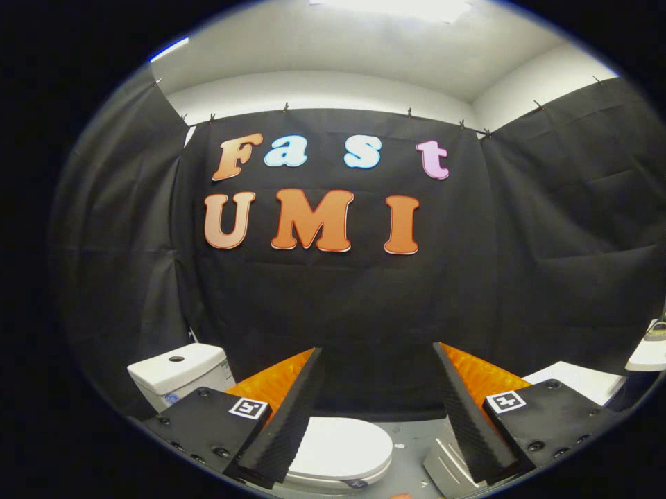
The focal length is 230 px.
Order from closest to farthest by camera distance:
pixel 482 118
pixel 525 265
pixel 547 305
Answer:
pixel 547 305 < pixel 525 265 < pixel 482 118

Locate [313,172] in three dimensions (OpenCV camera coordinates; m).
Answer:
(-0.120, -0.472, 1.155)

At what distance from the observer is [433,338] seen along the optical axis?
102.6 cm

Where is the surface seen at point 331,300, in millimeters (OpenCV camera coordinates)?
(-14, 279, 1069)

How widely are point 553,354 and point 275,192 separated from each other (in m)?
1.801

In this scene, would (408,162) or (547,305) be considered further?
(408,162)

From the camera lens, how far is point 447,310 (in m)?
1.054

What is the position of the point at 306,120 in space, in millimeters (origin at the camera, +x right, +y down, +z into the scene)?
(-213, -927, 1218)

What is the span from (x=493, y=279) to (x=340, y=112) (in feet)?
5.072

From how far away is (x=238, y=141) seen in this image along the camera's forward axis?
119.6 cm

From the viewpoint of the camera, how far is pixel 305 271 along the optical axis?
108.8cm

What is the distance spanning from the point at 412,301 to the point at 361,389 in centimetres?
63.0

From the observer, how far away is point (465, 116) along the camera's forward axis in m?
1.512

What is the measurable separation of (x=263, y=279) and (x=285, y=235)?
269 millimetres

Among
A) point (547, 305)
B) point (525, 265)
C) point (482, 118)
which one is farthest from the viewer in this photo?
point (482, 118)

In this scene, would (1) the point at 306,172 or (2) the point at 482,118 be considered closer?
(1) the point at 306,172

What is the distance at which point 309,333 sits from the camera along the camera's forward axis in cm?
105.4

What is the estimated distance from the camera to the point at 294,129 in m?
1.205

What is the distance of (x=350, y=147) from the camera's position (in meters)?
1.184

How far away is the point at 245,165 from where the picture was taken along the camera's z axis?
1.165 metres

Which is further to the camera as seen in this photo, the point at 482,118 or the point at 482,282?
the point at 482,118

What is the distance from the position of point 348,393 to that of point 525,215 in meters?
1.549

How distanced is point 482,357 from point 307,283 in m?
1.142
